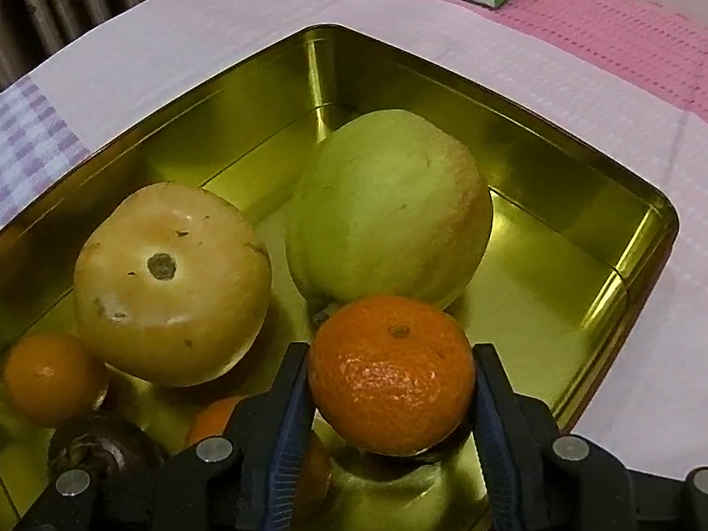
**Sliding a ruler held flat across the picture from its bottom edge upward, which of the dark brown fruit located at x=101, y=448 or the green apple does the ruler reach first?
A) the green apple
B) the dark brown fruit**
B

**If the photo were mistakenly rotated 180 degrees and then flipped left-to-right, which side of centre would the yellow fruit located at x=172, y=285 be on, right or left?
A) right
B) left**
B

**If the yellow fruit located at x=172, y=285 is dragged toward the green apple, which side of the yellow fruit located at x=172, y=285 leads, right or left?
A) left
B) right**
B

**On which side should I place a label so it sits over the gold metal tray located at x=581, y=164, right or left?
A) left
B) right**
B

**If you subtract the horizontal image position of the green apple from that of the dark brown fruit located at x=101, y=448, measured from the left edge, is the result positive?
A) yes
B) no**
B

